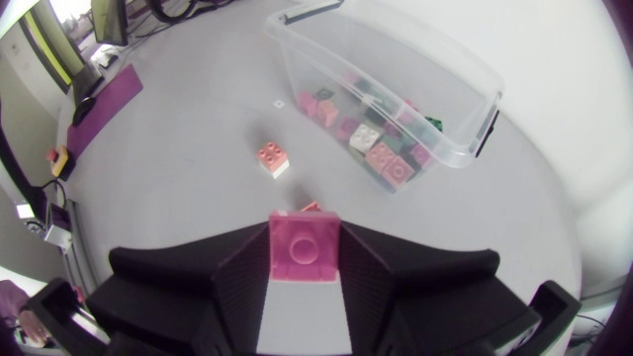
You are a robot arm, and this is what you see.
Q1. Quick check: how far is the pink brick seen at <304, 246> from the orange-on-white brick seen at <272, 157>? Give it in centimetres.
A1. About 22.1 centimetres.

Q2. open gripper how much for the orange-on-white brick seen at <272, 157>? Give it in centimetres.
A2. 4.6 centimetres, roughly.

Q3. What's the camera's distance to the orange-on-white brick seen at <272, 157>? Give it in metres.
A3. About 0.306 metres.

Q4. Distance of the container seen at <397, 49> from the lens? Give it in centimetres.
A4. 30.1 centimetres, roughly.

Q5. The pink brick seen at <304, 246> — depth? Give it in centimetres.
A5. Maybe 9.6 centimetres.

